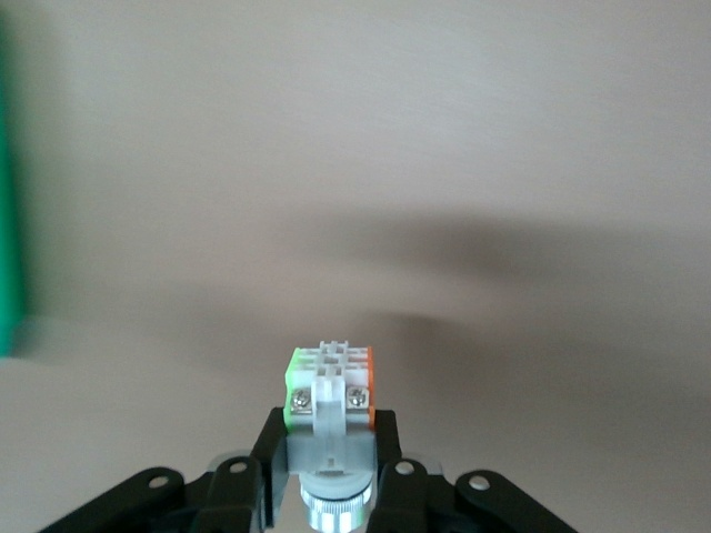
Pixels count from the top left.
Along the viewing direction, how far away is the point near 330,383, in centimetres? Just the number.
14.3
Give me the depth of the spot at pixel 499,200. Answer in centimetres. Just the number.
23.2
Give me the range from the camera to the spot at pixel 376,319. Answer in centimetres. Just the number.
26.8
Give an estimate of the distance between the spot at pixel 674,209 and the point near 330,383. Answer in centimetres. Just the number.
19.6
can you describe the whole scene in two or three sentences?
black gripper fingers come in from the bottom edge, with a whitish plastic piece between them that has two metal screws, a green strip on its left and an orange one on its right. behind it is a plain greyish-beige surface with soft, blurry shadows. part of a blurry green object shows at the left edge.
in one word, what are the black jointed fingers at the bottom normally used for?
gripping
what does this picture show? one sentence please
a black robot gripper with a white plastic part between its fingers, in front of a plain pale surface.
